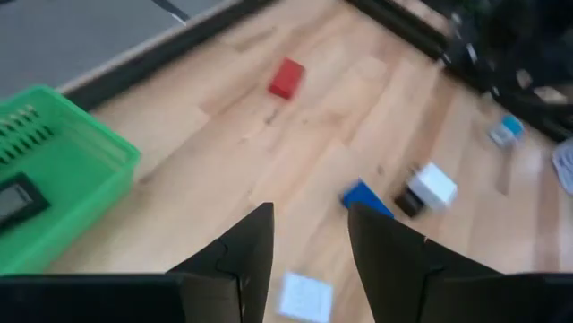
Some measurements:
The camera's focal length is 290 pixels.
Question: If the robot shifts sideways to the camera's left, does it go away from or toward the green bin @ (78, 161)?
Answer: toward

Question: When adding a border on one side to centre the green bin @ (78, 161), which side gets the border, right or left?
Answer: left

